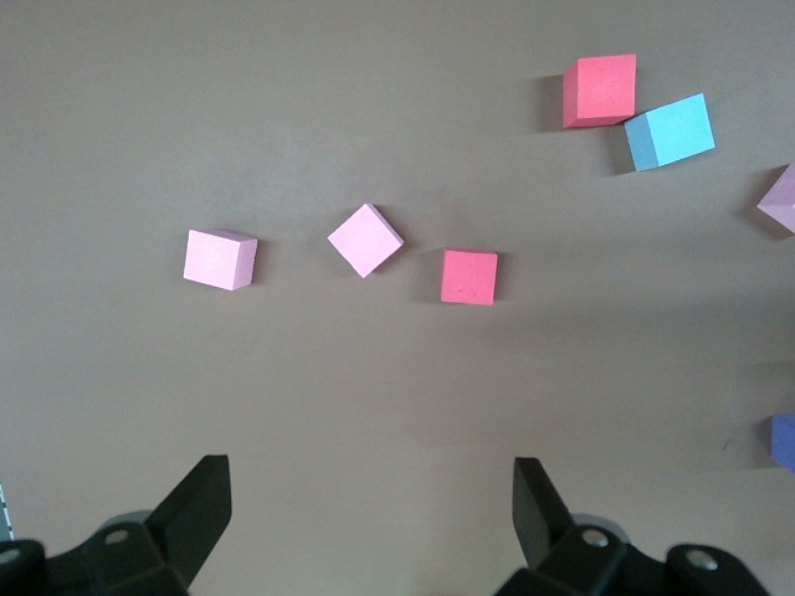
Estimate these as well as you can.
Q1. Before I do anything, I need to know how wide the bright pink block seen at (470, 272) is.
A: 60 millimeters
B: 31 millimeters
C: 116 millimeters
D: 16 millimeters
A1. A

